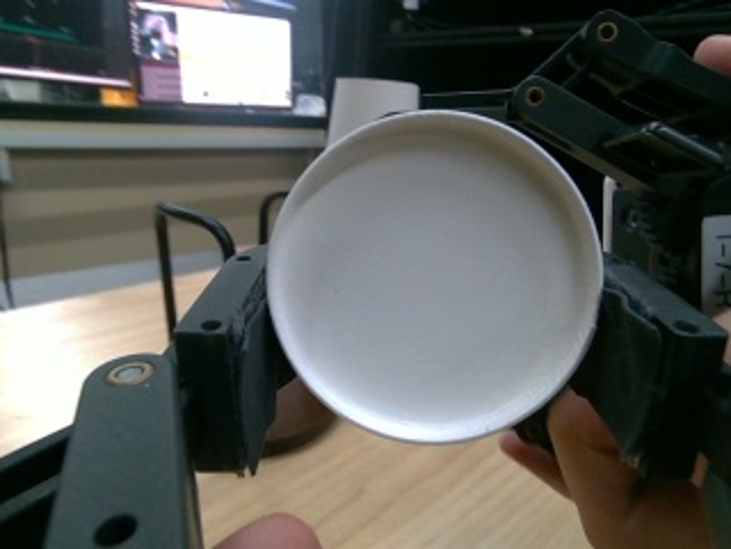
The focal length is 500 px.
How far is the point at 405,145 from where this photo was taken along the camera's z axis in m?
0.09

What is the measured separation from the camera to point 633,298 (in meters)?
0.08

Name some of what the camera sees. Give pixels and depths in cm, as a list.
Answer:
- white sticker [729,261]: 14.1 cm

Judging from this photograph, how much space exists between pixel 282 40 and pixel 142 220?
0.98m

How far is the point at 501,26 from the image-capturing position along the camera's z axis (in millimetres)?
1213

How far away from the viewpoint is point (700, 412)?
7.2 cm

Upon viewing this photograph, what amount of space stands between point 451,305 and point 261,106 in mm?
2109

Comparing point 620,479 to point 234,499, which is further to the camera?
point 234,499

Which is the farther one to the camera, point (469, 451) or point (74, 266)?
point (74, 266)

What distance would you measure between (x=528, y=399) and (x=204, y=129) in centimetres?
167.3

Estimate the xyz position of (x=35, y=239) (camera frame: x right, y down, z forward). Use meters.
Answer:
(-0.897, -0.096, 1.344)

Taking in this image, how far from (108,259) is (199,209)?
1.089ft

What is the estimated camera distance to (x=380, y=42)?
55.62 inches

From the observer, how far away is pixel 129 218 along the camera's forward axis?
1.51 meters

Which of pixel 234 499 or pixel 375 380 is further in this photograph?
pixel 234 499

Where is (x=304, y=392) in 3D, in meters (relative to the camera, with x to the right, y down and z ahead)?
(-0.037, 0.073, 0.307)

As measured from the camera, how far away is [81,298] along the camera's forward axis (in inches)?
17.79

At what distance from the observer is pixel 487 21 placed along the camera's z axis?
124.8cm
